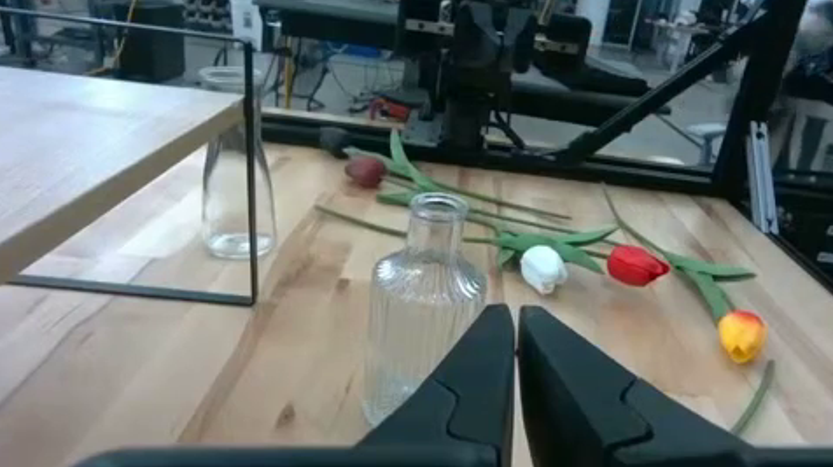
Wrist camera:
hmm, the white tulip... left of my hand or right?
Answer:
right
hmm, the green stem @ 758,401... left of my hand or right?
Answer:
right
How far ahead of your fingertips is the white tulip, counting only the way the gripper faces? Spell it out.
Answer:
three hundred sixteen millimetres
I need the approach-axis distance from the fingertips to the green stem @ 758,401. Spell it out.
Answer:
two hundred four millimetres
